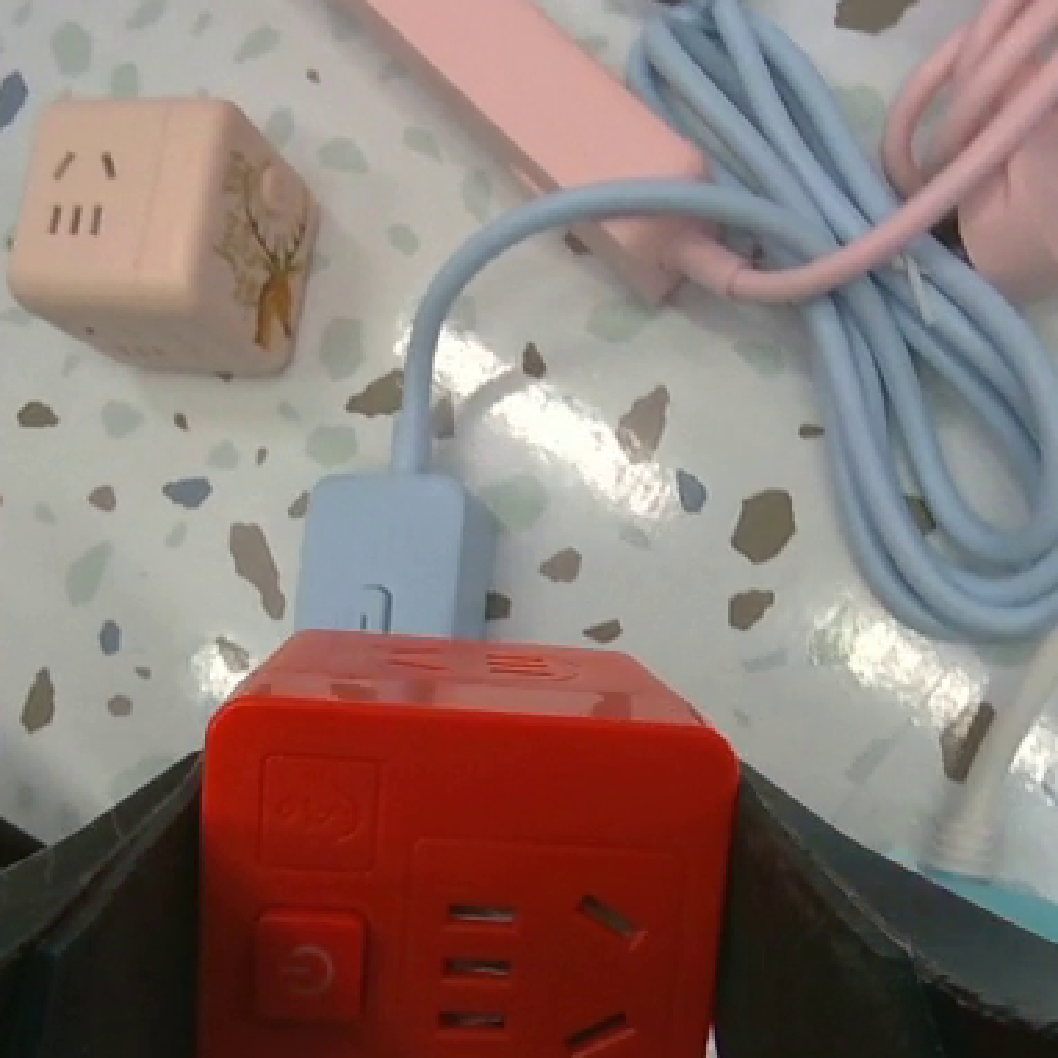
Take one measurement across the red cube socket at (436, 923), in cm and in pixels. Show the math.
Actual span ≈ 5.7 cm
Opposite edges: (199, 906), (718, 944)
Span in pixels = √((718 - 199)² + (944 - 906)²) = 520 px
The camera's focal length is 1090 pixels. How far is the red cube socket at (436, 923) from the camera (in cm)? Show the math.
Depth = focal length · actual span / span in pixels = 1090 · 5.7 / 520 = 11.9 cm
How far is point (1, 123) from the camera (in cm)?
35.6
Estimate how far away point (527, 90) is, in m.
0.254
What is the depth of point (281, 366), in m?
0.311
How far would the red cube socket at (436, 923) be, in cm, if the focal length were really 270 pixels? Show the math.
Depth = focal length · actual span / span in pixels = 270 · 5.7 / 520 = 3.0 cm
